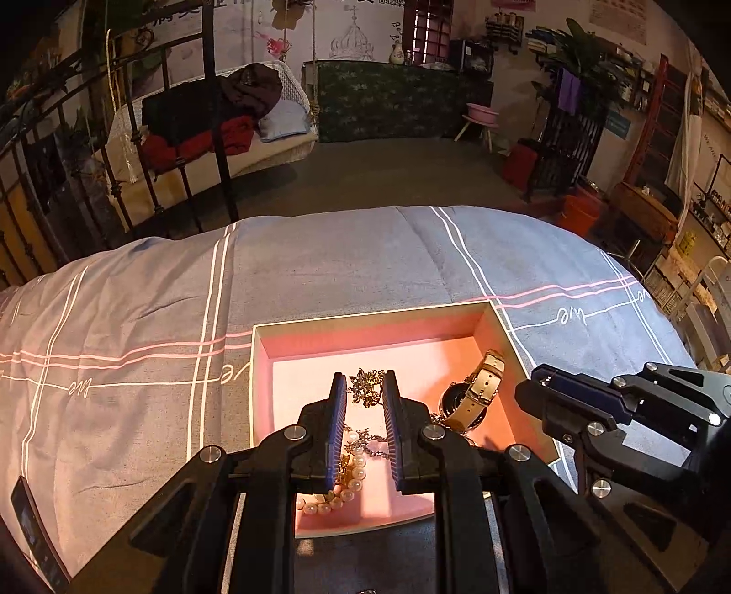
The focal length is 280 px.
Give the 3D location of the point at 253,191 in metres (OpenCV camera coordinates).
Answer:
(-0.665, -0.692, 1.480)

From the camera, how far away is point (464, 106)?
2148 millimetres

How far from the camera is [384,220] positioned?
382mm

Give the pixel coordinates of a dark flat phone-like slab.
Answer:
(34, 535)

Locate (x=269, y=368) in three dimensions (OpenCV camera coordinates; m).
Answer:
(-0.081, 0.051, 0.226)

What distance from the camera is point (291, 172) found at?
1657 millimetres

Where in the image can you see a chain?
(366, 386)

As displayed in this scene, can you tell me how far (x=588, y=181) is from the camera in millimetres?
1583

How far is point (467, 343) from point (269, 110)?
1.496 meters

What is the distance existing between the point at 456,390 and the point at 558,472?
0.128 meters

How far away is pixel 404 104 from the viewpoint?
6.461 ft

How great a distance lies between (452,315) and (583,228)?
197.0 cm

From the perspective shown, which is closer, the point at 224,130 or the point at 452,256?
the point at 452,256

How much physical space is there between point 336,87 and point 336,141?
1.602ft

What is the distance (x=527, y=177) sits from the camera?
1555 mm

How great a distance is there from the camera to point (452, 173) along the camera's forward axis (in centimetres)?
175.7

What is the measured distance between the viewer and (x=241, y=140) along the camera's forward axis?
1.037 meters

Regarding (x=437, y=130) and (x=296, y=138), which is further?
(x=437, y=130)

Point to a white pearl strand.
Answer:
(357,473)

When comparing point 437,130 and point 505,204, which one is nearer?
point 505,204
